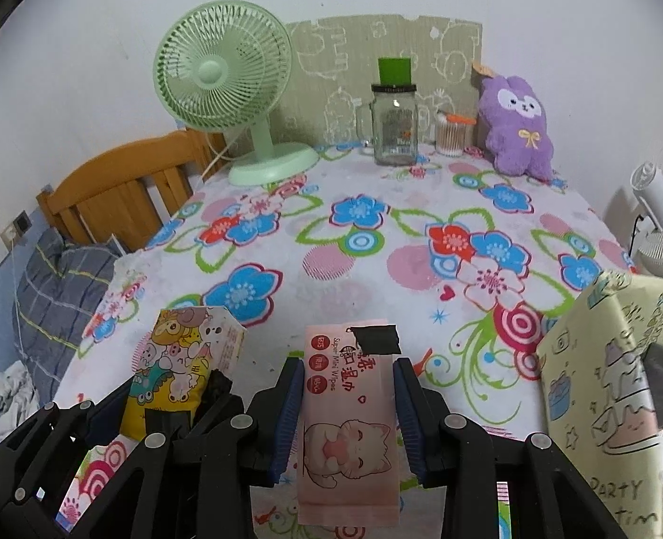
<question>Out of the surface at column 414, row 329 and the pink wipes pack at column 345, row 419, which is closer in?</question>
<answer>The pink wipes pack at column 345, row 419</answer>
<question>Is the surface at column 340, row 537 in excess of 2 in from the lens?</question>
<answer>Yes</answer>
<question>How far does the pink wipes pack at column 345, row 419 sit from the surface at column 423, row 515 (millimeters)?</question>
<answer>96 mm</answer>
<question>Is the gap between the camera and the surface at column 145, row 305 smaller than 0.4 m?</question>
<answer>Yes</answer>
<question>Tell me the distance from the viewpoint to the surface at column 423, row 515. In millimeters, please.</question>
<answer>117 mm</answer>
